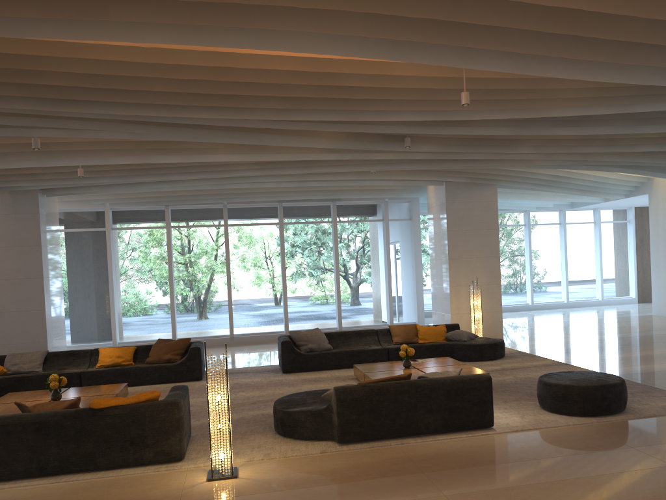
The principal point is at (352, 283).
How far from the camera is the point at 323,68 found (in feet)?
19.8

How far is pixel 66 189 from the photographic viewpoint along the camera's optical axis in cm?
1127

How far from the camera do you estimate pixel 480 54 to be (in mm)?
5224

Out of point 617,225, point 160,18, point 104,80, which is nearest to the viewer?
point 160,18

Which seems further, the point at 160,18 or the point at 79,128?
the point at 79,128

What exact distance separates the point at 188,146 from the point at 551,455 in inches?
255

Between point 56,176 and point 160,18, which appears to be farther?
point 56,176

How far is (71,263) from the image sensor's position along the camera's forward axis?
1382cm

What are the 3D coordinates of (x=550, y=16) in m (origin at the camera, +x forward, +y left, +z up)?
(4.86, -1.66, 2.24)

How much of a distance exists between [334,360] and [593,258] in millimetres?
14288

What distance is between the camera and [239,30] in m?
4.45

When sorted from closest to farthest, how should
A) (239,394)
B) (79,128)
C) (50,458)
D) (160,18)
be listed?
(160,18) < (50,458) < (79,128) < (239,394)

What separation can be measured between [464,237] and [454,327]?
102 inches

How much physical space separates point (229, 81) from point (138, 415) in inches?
135

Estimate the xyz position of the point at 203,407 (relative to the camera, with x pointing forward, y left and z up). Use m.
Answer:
(7.65, 1.98, -1.65)

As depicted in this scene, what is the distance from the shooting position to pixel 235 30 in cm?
445

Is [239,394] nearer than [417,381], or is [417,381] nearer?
[417,381]

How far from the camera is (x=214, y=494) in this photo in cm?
464

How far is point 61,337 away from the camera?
40.0 ft

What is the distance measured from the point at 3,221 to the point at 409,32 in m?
9.67

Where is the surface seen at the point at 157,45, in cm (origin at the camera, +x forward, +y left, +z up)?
(540, 183, 222)

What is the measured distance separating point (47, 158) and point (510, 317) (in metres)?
13.8

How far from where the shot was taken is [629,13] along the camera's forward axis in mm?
4788
